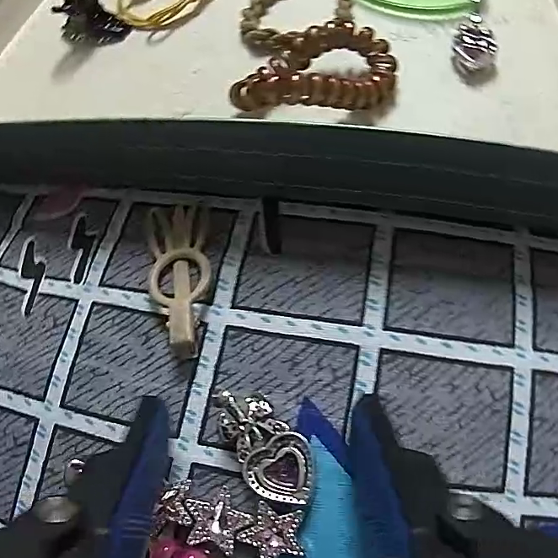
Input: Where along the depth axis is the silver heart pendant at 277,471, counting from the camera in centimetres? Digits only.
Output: 12
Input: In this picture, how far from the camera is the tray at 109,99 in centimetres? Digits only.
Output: 20
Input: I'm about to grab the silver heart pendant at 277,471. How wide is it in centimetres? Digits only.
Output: 2
